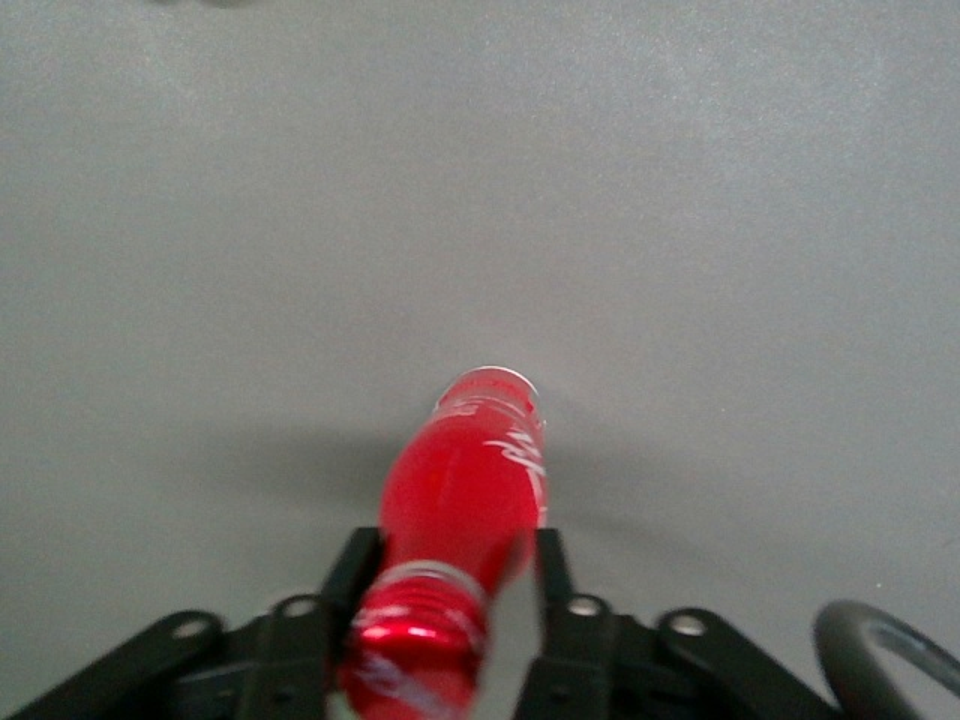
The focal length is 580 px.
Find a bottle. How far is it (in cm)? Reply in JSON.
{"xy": [465, 491], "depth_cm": 15.0}
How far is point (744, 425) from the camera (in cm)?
27.9
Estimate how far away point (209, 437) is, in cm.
30.3
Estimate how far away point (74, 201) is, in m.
0.29
